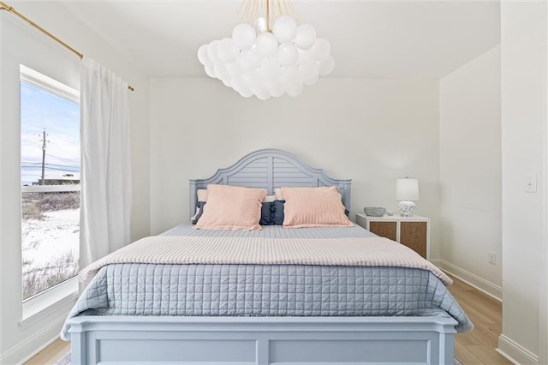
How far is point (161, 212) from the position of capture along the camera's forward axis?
369 centimetres

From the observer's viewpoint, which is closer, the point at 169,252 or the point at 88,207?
the point at 169,252

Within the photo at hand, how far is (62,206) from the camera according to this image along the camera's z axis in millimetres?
2361

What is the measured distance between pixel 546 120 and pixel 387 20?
1403mm

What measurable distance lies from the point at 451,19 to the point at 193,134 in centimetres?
294

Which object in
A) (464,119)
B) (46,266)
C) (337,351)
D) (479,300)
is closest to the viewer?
(337,351)

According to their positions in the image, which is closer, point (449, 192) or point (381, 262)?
point (381, 262)

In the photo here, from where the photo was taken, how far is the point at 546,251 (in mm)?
1616

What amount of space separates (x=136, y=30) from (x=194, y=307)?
2428 millimetres

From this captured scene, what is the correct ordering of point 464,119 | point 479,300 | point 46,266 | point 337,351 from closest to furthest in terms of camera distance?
point 337,351, point 46,266, point 479,300, point 464,119

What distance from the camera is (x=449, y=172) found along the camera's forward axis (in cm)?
354

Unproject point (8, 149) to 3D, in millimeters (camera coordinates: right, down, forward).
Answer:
(-1605, -199, 1718)

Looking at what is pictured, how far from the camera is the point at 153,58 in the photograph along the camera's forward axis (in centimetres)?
314

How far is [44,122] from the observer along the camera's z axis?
7.14 feet

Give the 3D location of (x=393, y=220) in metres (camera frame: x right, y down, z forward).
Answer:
(1.37, 0.44, 3.27)

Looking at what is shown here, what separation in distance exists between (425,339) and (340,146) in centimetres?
252

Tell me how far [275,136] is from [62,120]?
7.24ft

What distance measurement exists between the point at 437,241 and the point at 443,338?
2.53 metres

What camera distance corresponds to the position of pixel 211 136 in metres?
3.68

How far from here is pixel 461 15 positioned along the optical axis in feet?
7.61

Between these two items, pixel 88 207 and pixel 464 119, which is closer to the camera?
pixel 88 207

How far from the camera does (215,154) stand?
3682 mm

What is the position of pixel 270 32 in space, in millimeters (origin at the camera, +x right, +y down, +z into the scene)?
(-25, -969, 1845)
